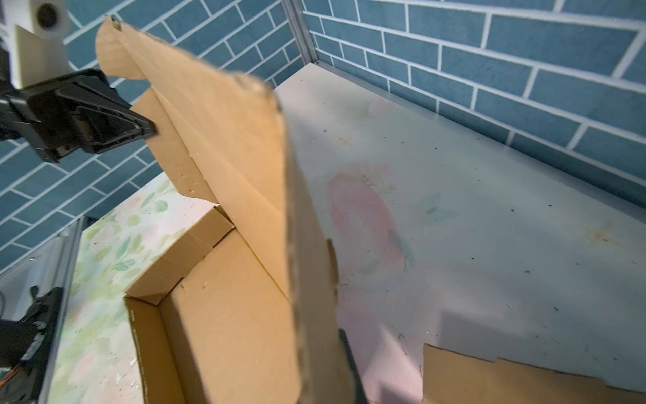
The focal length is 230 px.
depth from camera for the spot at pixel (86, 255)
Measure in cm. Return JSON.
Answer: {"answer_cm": 50}
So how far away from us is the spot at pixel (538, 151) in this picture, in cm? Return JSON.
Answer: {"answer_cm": 30}
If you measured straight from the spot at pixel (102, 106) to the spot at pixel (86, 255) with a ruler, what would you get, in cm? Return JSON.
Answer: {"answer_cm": 45}
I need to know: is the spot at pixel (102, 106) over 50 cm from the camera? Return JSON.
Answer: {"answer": false}
